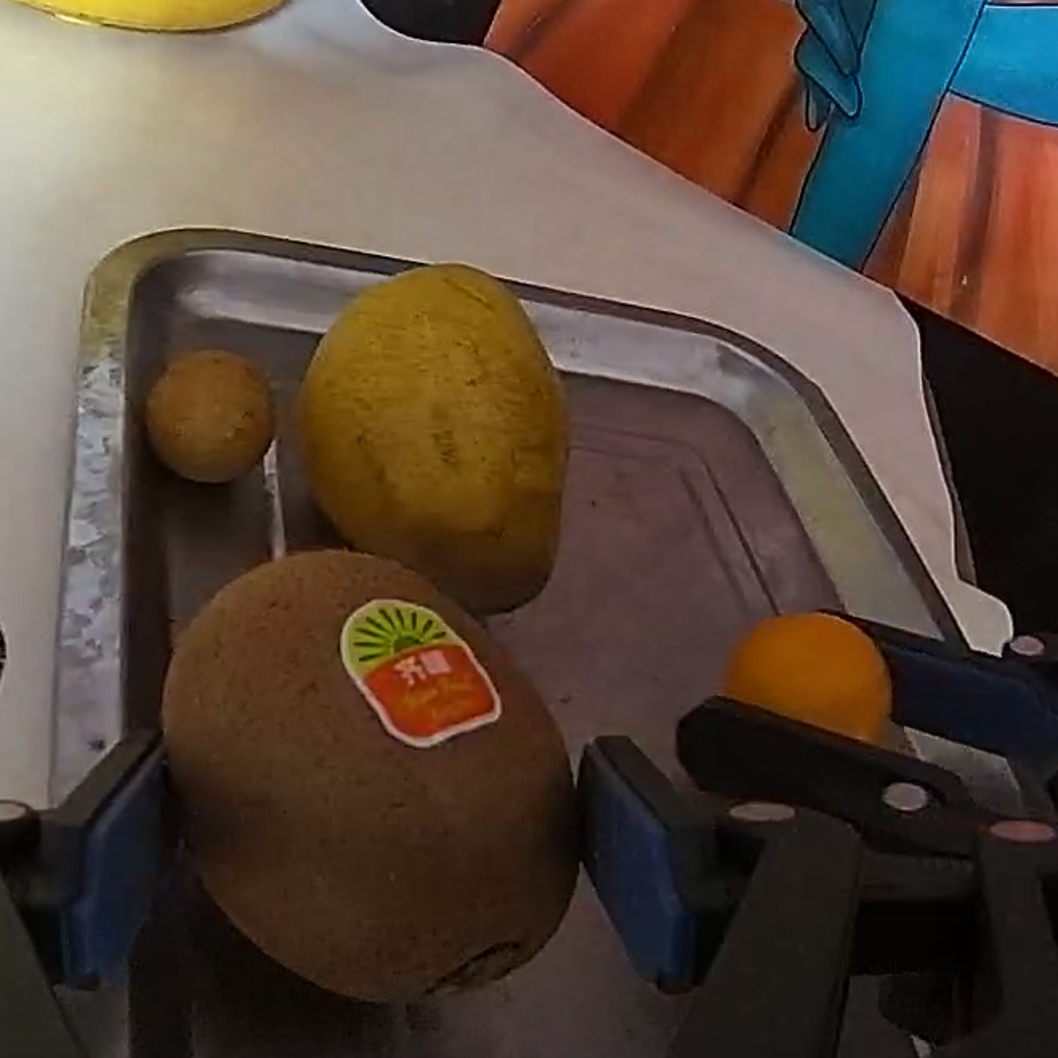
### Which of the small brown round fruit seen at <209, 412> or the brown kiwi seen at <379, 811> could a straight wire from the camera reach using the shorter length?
the brown kiwi

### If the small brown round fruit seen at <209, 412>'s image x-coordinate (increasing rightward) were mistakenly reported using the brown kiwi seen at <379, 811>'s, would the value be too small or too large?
too large

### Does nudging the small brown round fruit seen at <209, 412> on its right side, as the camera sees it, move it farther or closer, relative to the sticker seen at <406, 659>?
farther

